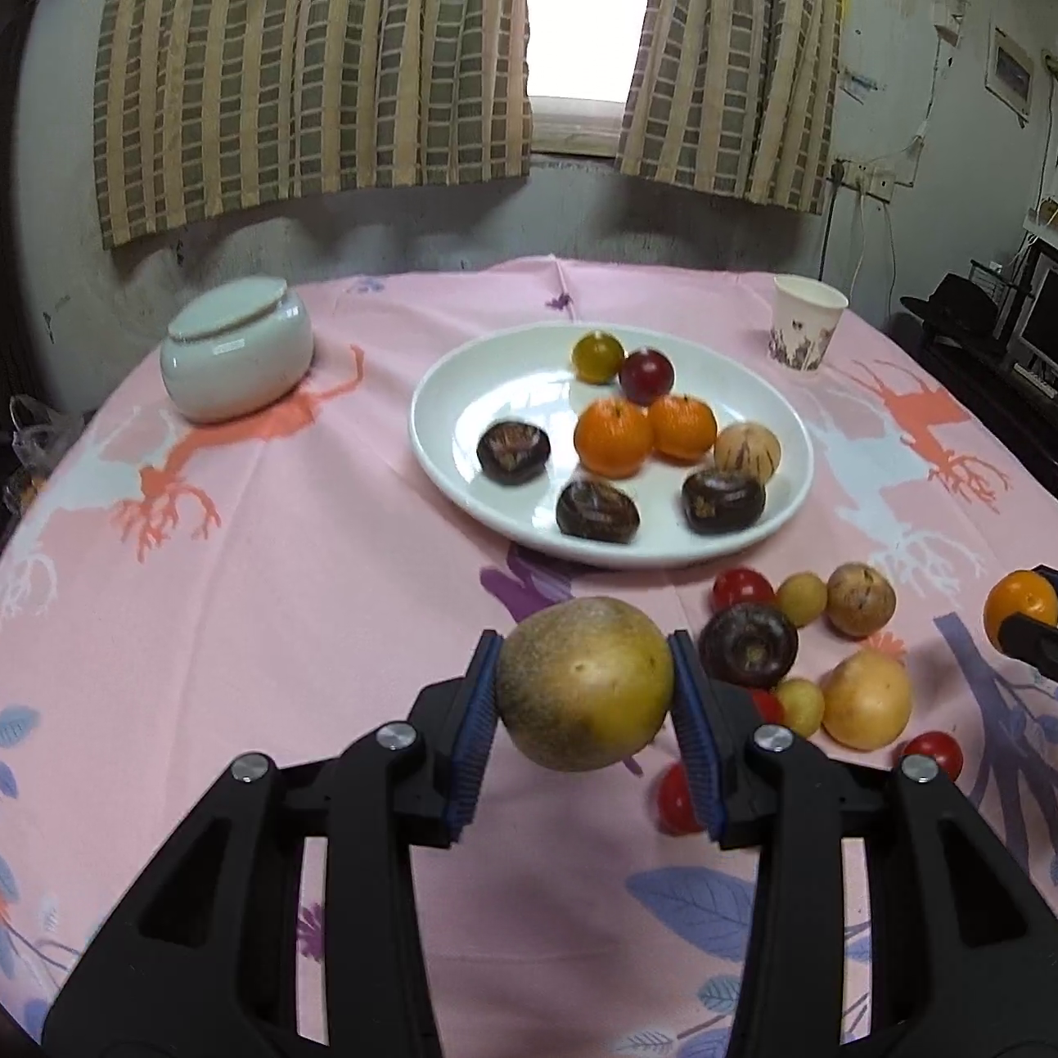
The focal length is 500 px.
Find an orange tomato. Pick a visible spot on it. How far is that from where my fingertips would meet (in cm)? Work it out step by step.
Where the fingertips would meet: at (581, 644), depth ≈ 13.1 cm
Orange tomato: at (612, 435), depth ≈ 27.5 cm
Ahead = object depth - fingertip depth = 27.5 - 13.1 = 14.4 cm
Right of the fingertips ≈ 1.7 cm
Down from the fingertips ≈ -7.8 cm
Total distance = sqrt(ahead^2 + right^2 + down^2) = sqrt(14.4^2 + 1.7^2 + (-7.8)^2) = 16.5 cm
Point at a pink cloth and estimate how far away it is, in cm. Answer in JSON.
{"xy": [266, 583], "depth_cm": 21.9}
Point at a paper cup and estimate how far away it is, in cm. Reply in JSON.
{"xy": [808, 309], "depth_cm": 37.9}
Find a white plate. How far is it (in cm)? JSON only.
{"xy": [511, 372], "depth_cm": 36.1}
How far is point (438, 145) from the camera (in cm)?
67.5
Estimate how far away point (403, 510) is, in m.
0.263
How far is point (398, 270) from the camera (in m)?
0.896
